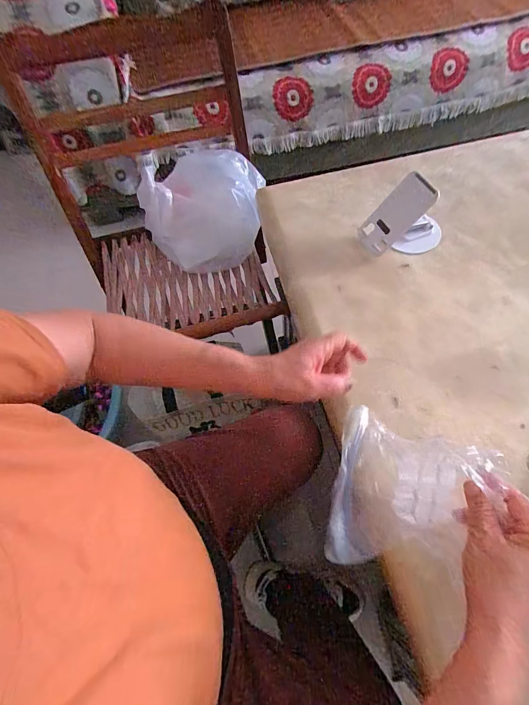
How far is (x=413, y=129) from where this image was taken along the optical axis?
3.923 feet

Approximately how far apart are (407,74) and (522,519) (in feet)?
4.200

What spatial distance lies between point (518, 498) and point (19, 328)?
1.446 ft

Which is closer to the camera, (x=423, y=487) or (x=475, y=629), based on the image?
(x=475, y=629)

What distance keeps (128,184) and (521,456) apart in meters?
1.185

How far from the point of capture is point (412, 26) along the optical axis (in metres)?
1.403

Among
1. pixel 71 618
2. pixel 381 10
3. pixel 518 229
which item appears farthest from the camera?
pixel 381 10

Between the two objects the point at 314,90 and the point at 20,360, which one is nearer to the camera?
the point at 20,360

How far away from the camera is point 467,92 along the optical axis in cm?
110.6

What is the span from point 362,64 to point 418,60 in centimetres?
16.3

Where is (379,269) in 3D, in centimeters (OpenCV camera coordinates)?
(18.1, -13.0, 53.5)

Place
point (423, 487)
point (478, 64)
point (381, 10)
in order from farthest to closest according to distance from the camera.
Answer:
1. point (381, 10)
2. point (478, 64)
3. point (423, 487)

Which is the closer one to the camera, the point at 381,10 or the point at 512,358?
the point at 512,358

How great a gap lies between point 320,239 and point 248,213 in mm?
185

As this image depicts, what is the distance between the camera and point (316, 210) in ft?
1.974

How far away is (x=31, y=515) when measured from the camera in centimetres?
21.7

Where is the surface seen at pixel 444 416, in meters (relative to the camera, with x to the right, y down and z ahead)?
(0.221, 0.079, 0.416)

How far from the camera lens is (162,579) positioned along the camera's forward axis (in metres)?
0.284

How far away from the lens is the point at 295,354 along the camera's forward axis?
1.155 feet

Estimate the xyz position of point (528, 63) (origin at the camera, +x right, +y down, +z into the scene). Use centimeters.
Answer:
(81.8, -89.5, 104.7)

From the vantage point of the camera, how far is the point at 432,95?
43.20 inches

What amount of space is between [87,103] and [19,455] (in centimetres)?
100.4

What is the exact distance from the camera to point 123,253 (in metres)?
0.719
